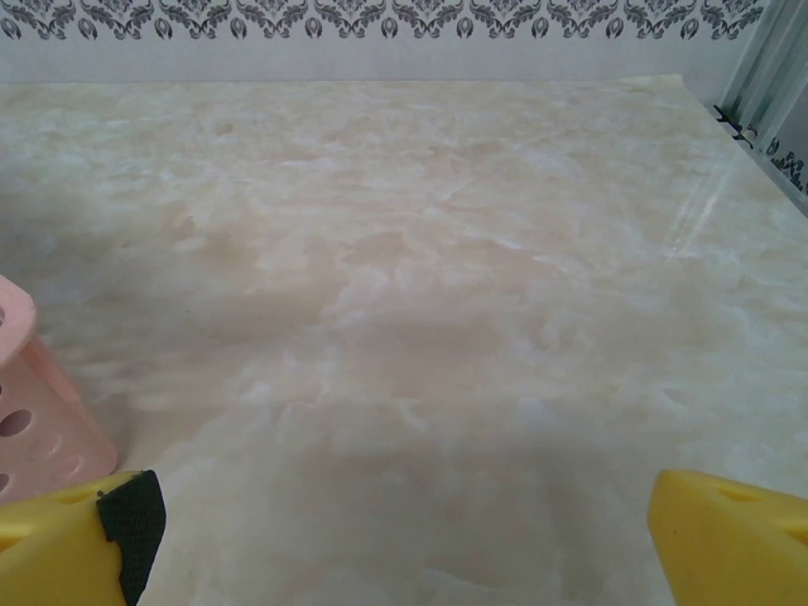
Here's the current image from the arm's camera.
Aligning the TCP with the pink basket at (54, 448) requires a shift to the left.
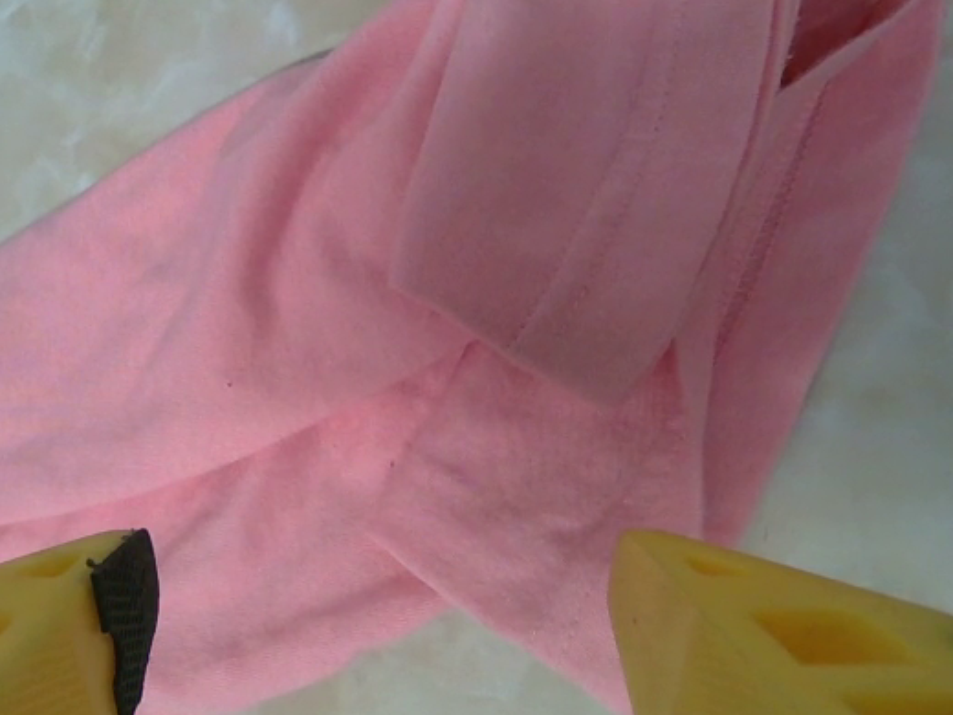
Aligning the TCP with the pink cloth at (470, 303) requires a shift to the right.
